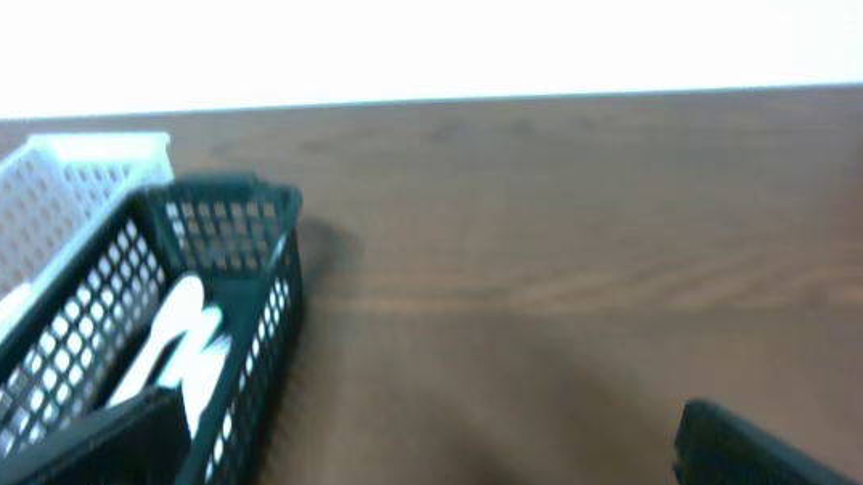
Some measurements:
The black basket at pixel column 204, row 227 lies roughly 33.0 cm from the fingertips.
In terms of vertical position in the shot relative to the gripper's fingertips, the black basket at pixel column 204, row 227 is further up.
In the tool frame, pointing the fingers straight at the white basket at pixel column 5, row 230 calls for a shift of 31.8 cm left and 8.0 cm down.
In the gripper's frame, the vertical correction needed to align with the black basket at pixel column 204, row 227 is 7.5 cm down.
